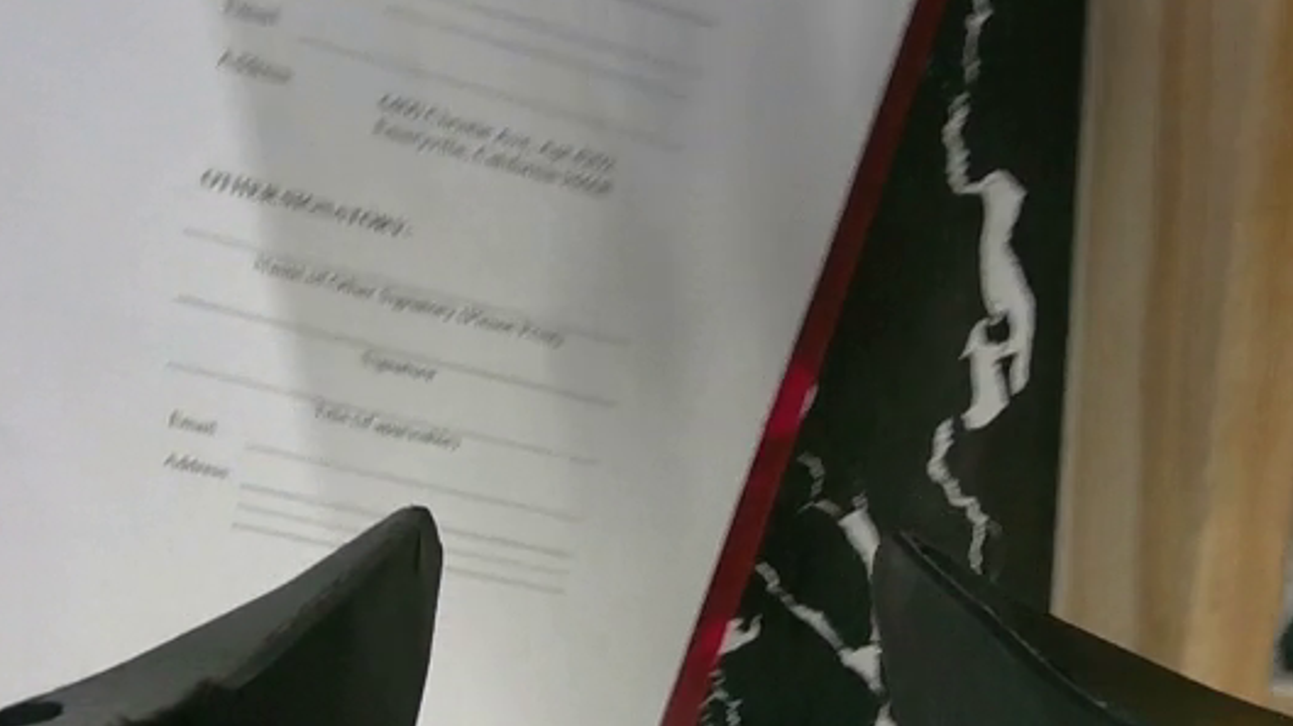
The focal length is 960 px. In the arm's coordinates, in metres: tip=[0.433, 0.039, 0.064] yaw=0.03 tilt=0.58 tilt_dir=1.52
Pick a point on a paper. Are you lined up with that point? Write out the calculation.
Paper: at (331, 179)
Where the gripper would land: (635, 450)
Offset right in the picture ~ -0.056 m
Offset up in the picture ~ 0.056 m
Picture right, in the arm's axes = (cos(yaw), sin(yaw)) = (cos(0.03), sin(0.03)) = (1.000, 0.030)
Picture up, in the arm's axes = (-sin(yaw), cos(yaw)) = (-0.030, 1.000)
Move = offset right * picture right + offset up * picture up = -0.056 * (1.000, 0.030) + 0.056 * (-0.030, 1.000) = (-0.058, 0.054) m
Target = tip + move = (0.433, 0.039) + (-0.058, 0.054) = (0.375, 0.093) m
Distance to move = sqrt((-0.058)**2 + 0.054**2) = 0.079 m
Lined up (within 0.02 m)? 0.079 >= 0.02, so no
